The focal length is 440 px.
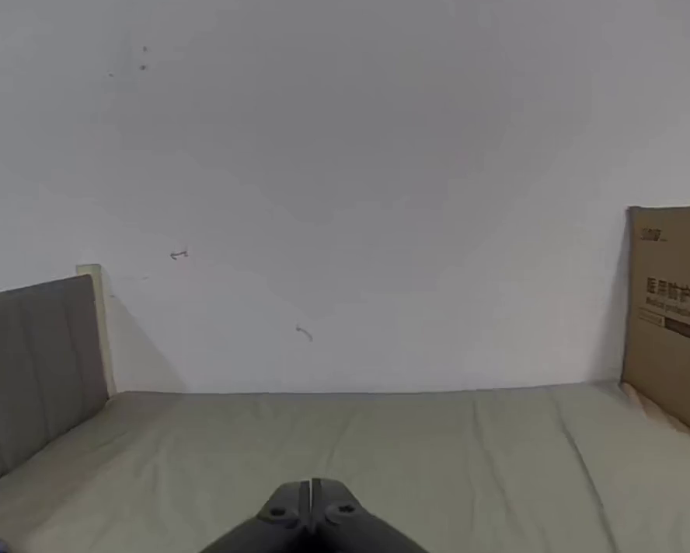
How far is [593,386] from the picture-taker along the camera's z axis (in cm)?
109.7

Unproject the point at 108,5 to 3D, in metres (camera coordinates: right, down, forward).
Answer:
(-0.691, -0.836, 1.052)

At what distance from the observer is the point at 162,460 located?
2.529 feet

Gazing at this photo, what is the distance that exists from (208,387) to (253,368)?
5.86 inches

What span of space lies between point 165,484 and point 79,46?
48.90 inches

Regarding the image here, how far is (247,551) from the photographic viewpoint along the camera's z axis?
7.5 cm

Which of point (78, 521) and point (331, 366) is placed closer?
point (78, 521)

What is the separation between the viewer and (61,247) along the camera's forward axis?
1138 millimetres

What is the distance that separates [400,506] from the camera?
2.062ft

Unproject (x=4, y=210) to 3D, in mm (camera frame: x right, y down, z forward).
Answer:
(-1079, -230, 1125)

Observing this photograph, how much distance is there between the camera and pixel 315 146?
1.100m

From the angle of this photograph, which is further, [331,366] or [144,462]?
[331,366]

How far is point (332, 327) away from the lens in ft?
3.770

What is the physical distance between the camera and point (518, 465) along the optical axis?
2.388 feet

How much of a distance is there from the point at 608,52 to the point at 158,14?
1.292 m

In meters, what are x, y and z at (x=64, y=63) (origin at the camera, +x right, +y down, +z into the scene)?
(-0.839, -0.671, 1.073)

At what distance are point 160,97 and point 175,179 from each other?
9.49 inches

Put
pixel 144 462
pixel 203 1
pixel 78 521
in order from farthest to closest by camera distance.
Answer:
pixel 203 1 → pixel 144 462 → pixel 78 521

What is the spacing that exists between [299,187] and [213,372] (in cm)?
55.6

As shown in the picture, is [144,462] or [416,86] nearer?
[144,462]

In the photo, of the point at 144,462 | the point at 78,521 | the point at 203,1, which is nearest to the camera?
the point at 78,521

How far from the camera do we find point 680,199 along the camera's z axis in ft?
3.590

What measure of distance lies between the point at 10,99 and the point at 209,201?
811mm
